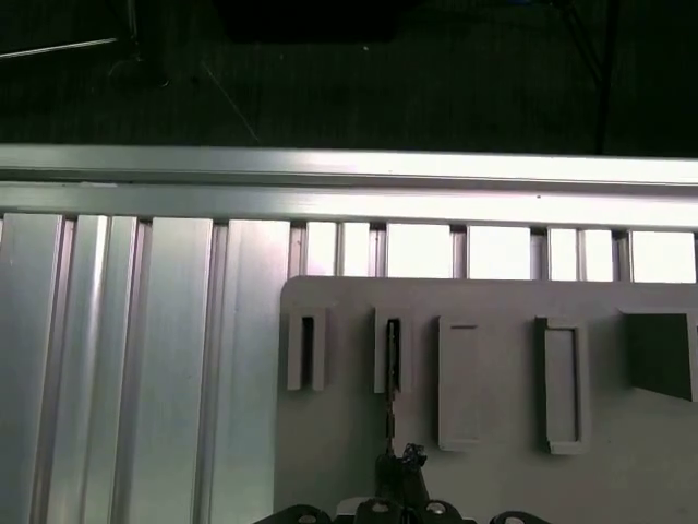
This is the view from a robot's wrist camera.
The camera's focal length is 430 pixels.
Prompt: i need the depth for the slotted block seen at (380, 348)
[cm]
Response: 18.6 centimetres

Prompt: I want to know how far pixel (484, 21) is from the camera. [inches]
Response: 41.7 inches

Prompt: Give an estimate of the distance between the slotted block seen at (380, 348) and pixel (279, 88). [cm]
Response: 99.6 centimetres

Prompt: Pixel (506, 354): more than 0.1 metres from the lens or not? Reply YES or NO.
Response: YES

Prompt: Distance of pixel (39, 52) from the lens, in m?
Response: 1.068 metres

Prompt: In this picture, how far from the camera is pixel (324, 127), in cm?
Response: 103.1 centimetres

